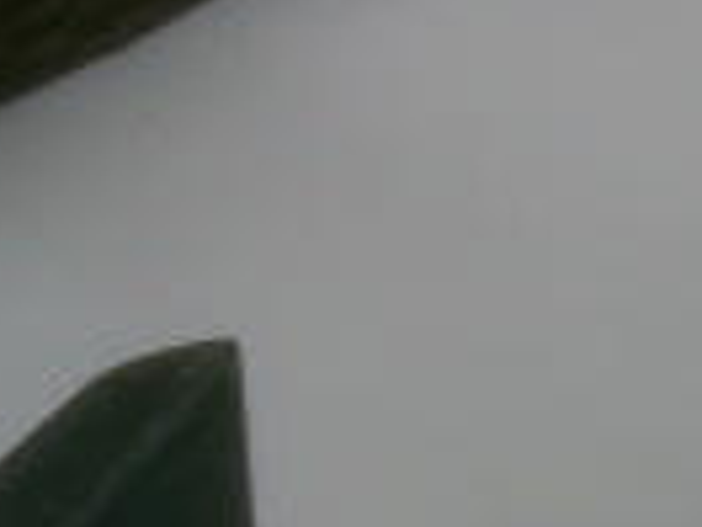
<question>Is point (475, 167) less than 200 millimeters out from the lens?
A) Yes B) No</question>
<answer>B)</answer>
<question>What depth would a depth sensor at the camera report for point (571, 151)?
A) 676 millimeters B) 342 millimeters</question>
<answer>B)</answer>
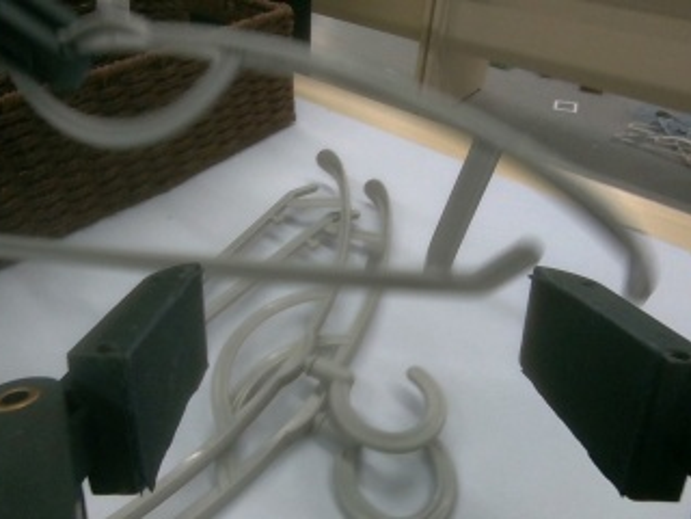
<question>Is point (443, 353) less than 530 millimeters out from the lens?
A) Yes B) No</question>
<answer>A)</answer>
<question>What depth would a depth sensor at the camera report for point (350, 204)?
A) 433 millimeters B) 301 millimeters</question>
<answer>A)</answer>
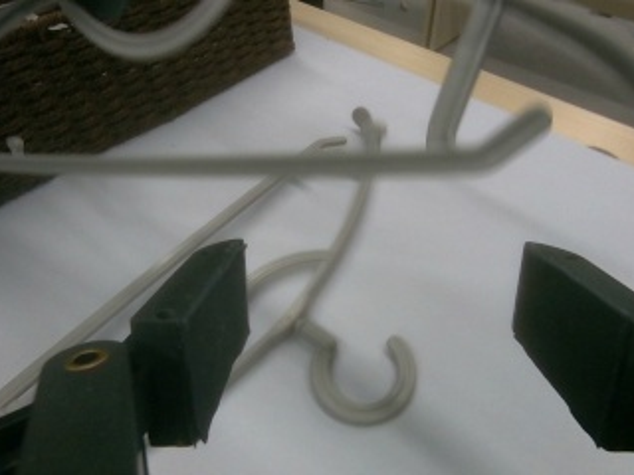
<question>Is point (335, 400) less than 400 millimeters out from the lens?
A) Yes B) No</question>
<answer>A)</answer>
<question>What depth would a depth sensor at the camera report for point (268, 143)?
A) 766 millimeters B) 417 millimeters C) 1410 millimeters D) 226 millimeters</question>
<answer>B)</answer>
